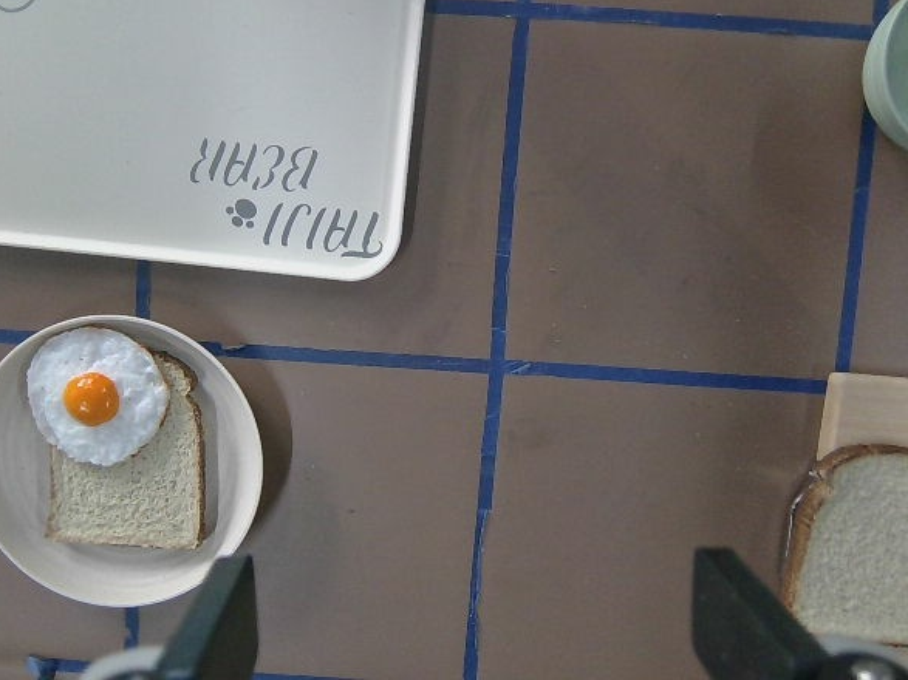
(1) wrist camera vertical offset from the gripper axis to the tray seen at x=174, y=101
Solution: Relative to where the jaws point in the wrist view, the tray seen at x=174, y=101 is 159 millimeters up.
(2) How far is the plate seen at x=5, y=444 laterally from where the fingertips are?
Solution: The off-center distance of the plate seen at x=5, y=444 from the gripper centerline is 293 millimeters left.
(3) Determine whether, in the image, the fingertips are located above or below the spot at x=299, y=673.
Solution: The fingertips appear above the spot at x=299, y=673 in the image.
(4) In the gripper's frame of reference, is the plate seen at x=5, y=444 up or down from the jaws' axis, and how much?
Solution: In gripper coordinates, the vertical correction needed to align with the plate seen at x=5, y=444 is 71 millimeters down.
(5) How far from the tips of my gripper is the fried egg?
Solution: Distance from the fingertips to the fried egg: 370 millimeters.
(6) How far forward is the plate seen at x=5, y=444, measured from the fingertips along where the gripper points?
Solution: Ignoring sideways offset, the plate seen at x=5, y=444 is ahead of the fingertips along the approach axis by 323 millimeters.
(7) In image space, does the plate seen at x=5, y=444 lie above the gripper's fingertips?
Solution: Yes.
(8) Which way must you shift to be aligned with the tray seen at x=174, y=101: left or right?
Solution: Relative to my fingers, the tray seen at x=174, y=101 is on my left.
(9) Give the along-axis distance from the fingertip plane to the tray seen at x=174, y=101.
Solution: In the pointing direction, the distance still to close between the jaws and the tray seen at x=174, y=101 is 335 millimeters.
